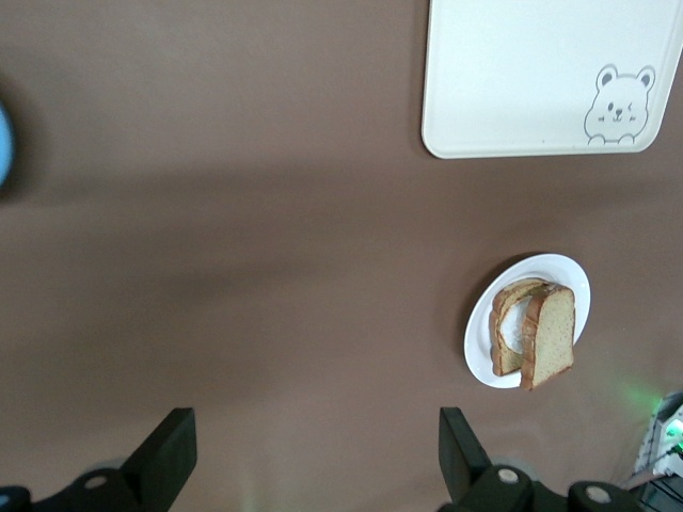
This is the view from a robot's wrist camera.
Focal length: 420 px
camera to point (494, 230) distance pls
Its depth is about 56.3 centimeters.
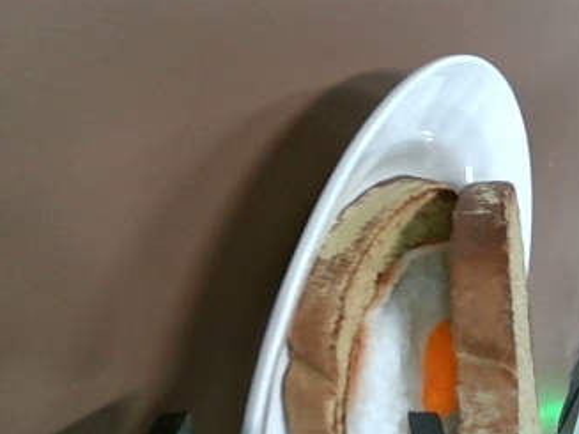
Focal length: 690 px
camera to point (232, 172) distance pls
Its depth is about 18.5 centimeters.
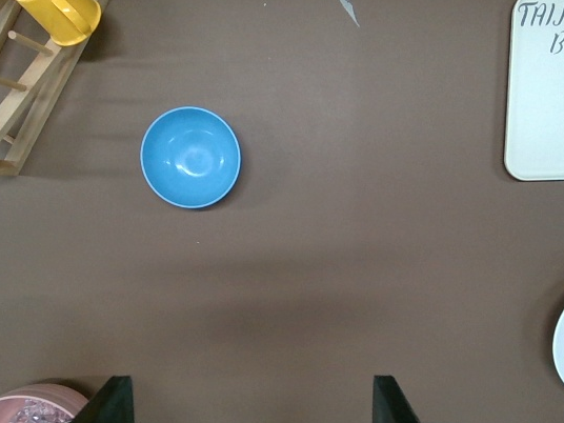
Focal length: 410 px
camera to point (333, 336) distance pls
Its depth is about 63.0 centimeters.
